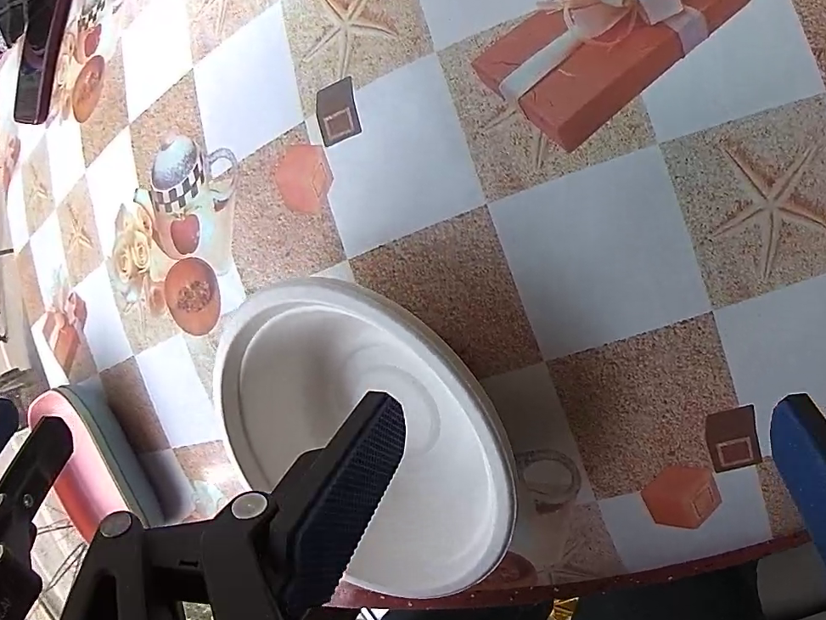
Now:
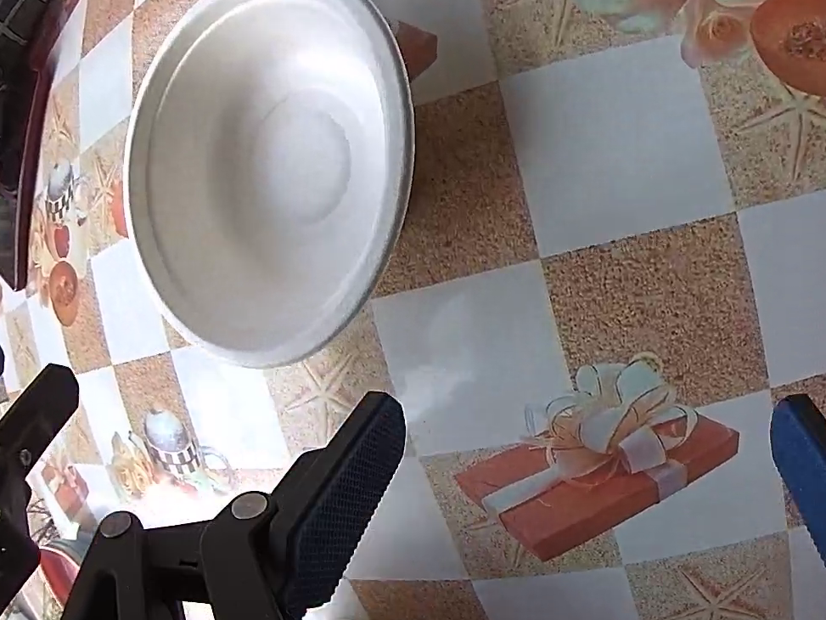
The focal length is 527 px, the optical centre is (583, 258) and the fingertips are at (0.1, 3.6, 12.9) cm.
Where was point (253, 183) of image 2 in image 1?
out of view
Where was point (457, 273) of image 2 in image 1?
out of view
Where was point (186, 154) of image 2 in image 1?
out of view
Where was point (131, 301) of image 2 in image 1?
[161, 47]
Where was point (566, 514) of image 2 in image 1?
[590, 83]
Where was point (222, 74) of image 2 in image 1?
out of view
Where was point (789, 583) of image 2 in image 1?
out of view
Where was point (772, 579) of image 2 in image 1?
out of view
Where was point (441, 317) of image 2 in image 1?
out of view
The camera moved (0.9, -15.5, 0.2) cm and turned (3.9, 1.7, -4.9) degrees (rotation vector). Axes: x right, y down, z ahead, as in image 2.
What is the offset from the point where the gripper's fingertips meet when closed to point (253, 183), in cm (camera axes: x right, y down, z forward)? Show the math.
In image 1: out of view, so can't triangulate
Depth ≈ 18.3 cm
Right of the camera ≈ -13.5 cm
Down from the camera ≈ -3.1 cm
Offset = (right, down, depth) - fingertips = (-13.5, -3.1, 18.3) - (0.1, 3.6, 12.9) = (-13.6, -6.7, 5.4) cm
Would the fingertips close on that exact spot? no
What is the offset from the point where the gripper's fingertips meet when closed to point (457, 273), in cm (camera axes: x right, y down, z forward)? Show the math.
In image 1: out of view, so can't triangulate
Depth ≈ 19.0 cm
Right of the camera ≈ -4.7 cm
Down from the camera ≈ 0.6 cm
Offset = (right, down, depth) - fingertips = (-4.7, 0.6, 19.0) - (0.1, 3.6, 12.9) = (-4.8, -3.0, 6.1) cm
Would the fingertips close on that exact spot? no
